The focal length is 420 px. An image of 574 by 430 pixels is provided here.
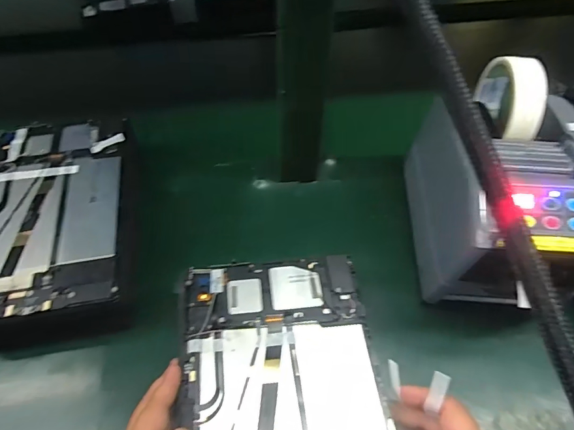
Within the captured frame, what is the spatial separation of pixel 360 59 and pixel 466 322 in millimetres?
1035

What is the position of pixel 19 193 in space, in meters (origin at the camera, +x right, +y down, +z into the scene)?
(-0.266, -0.021, 0.401)

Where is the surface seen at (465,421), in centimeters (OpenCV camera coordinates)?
(11.2, 13.1, 26.8)

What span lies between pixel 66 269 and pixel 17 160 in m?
0.16

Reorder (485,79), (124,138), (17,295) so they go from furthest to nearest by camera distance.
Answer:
1. (124,138)
2. (485,79)
3. (17,295)

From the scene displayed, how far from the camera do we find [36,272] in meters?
0.34

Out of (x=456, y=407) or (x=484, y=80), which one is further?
(x=484, y=80)

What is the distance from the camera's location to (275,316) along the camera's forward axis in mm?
341

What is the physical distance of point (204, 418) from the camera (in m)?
0.29

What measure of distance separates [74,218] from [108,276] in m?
0.09

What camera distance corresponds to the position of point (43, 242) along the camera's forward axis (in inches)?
14.43

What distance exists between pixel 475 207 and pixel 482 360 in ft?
0.49

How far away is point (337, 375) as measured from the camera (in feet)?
1.28

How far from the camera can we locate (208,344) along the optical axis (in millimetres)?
325

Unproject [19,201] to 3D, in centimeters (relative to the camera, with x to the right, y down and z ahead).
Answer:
(-26.3, -1.3, 39.5)

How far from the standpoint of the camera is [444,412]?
0.27m

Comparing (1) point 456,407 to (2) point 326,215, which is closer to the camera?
(1) point 456,407

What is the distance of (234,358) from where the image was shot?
1.047ft

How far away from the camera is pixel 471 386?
357 millimetres

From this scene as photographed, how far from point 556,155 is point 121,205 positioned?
374mm

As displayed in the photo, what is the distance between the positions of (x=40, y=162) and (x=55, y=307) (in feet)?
0.57

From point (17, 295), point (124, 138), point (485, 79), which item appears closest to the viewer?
point (17, 295)

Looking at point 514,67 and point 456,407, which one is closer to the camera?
point 456,407
